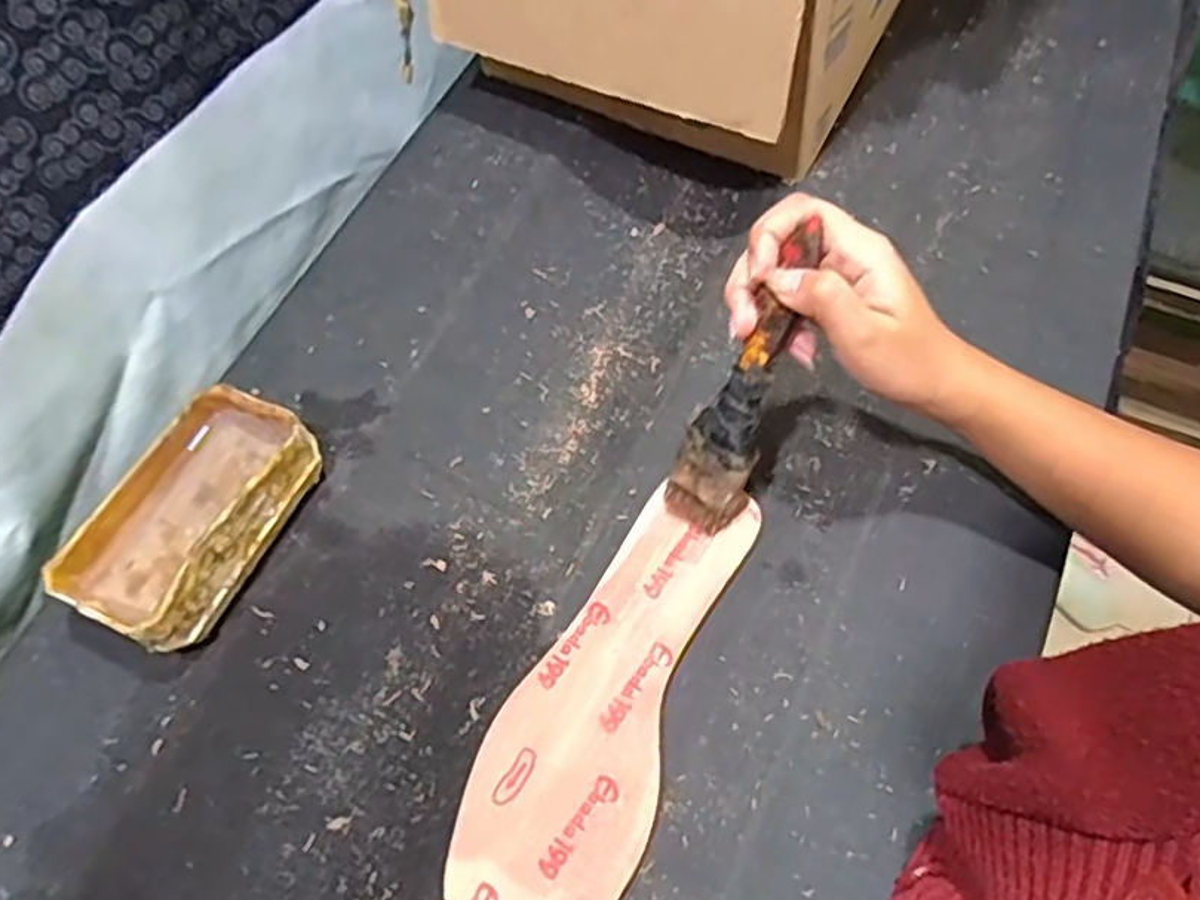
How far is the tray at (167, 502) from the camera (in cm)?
42.6
